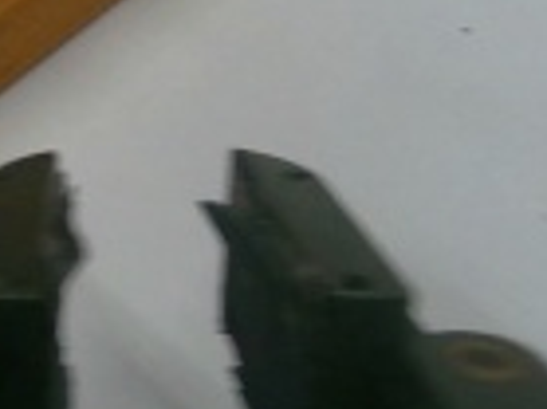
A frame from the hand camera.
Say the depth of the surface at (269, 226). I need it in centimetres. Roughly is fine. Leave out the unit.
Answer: 9
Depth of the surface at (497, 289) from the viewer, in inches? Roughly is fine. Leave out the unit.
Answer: 6
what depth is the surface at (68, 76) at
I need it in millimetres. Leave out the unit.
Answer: 160
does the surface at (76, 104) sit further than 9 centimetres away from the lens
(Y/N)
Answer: Y
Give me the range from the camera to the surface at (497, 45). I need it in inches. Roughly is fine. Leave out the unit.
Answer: 7
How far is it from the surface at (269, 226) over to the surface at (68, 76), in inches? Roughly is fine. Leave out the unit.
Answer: 3
